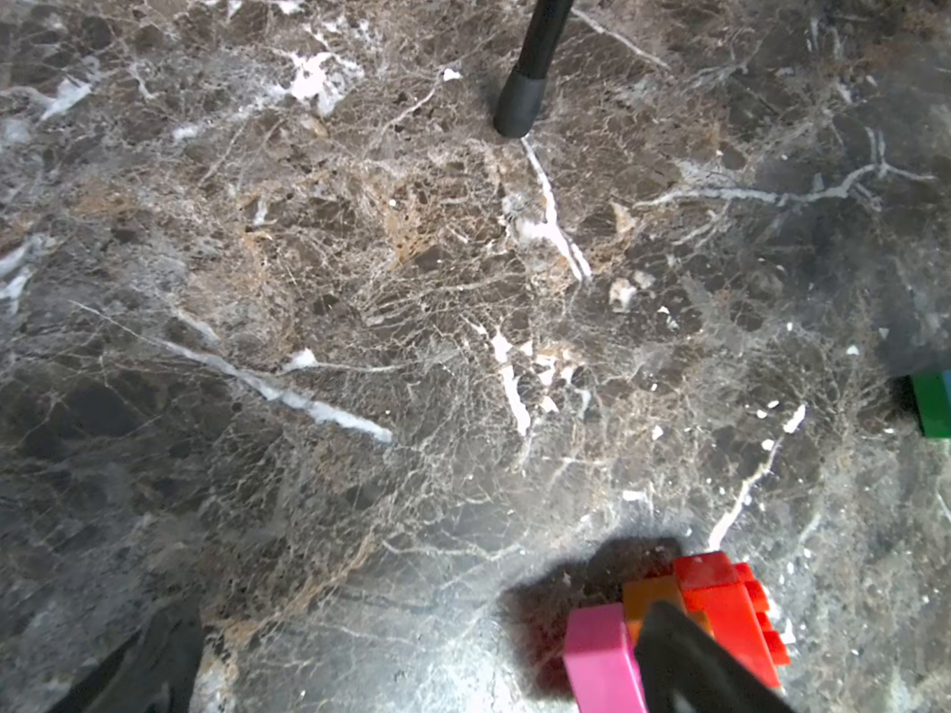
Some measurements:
* **the pink brick lateral side:** right
